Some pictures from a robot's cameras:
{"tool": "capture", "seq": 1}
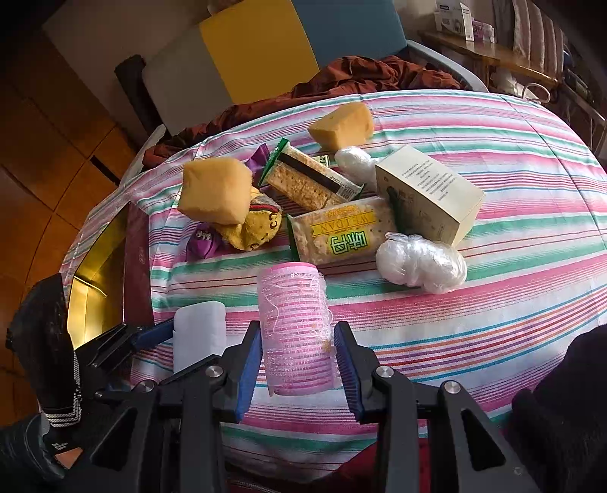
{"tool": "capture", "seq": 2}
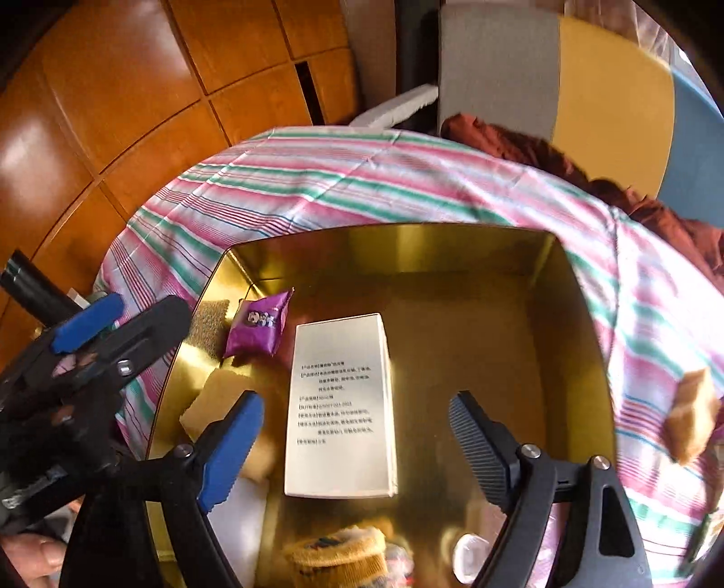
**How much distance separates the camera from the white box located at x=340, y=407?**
Somewhere near 5.1 inches.

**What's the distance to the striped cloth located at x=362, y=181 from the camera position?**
About 13.0 inches from the camera.

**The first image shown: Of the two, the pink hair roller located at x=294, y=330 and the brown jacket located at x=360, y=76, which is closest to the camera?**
The pink hair roller is closer.

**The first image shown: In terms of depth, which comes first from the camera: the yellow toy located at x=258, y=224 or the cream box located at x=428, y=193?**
The cream box is the nearer one.

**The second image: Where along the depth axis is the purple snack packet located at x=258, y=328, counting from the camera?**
That's 7.7 inches.

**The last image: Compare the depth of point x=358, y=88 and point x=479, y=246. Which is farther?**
Point x=358, y=88 sits farther back.

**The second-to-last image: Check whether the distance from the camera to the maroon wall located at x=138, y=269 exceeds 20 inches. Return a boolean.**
False

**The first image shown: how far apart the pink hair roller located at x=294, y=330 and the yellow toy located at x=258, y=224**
About 5.2 inches.

